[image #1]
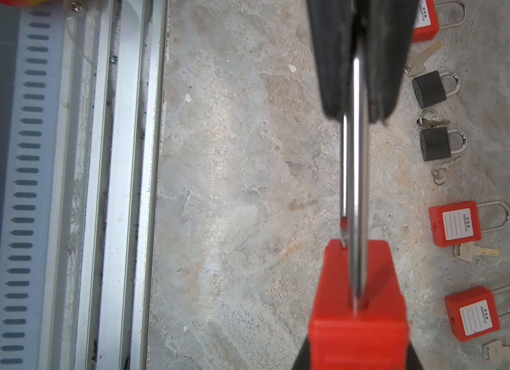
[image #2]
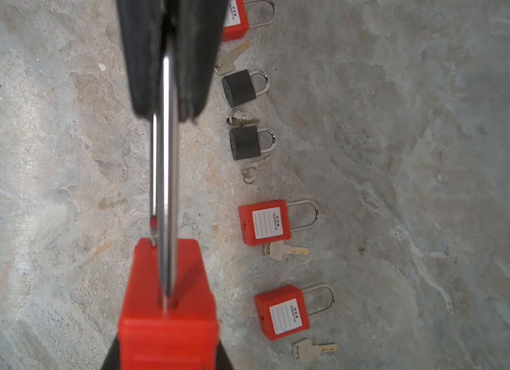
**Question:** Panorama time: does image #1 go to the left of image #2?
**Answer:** yes

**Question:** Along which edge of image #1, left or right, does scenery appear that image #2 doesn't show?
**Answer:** left

